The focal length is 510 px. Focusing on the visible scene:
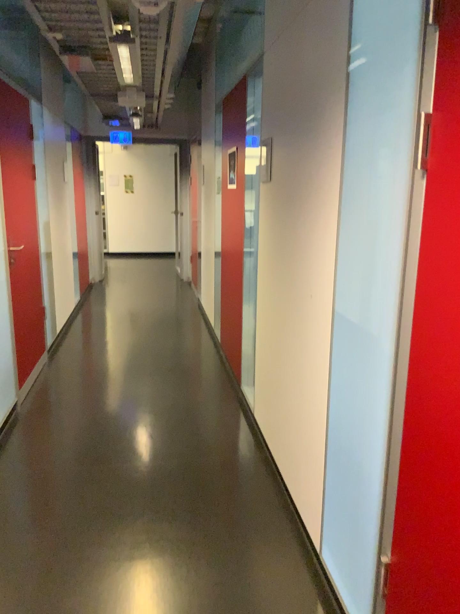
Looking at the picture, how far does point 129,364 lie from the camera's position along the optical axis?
4.19m

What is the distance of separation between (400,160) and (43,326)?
3.35m

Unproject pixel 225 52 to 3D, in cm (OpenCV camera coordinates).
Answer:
(-3, -177, 366)

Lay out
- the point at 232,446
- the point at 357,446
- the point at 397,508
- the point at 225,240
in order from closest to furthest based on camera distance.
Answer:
the point at 397,508 < the point at 357,446 < the point at 232,446 < the point at 225,240

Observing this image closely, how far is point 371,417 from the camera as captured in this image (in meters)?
1.47

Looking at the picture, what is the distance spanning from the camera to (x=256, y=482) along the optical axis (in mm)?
2545

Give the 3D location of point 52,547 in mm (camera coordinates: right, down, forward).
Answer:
(-714, 998, 2074)

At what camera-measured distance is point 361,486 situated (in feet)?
5.09

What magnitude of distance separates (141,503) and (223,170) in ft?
7.95

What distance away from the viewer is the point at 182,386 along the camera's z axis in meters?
3.78

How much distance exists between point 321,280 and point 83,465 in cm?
162

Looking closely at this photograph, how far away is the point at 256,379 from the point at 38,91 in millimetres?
3106

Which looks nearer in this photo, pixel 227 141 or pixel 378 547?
pixel 378 547

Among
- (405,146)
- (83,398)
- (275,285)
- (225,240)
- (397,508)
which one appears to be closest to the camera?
(405,146)

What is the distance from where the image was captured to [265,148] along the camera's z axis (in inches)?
106

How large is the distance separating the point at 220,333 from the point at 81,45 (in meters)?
2.26

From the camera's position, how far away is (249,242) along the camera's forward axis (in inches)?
140

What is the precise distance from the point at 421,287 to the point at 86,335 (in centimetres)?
415

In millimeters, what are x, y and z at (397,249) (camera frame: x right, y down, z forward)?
(433, -130, 1314)

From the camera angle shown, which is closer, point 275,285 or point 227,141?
point 275,285

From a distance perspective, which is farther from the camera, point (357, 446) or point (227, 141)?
point (227, 141)

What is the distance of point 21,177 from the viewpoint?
11.1ft

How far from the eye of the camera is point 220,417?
3.27 meters
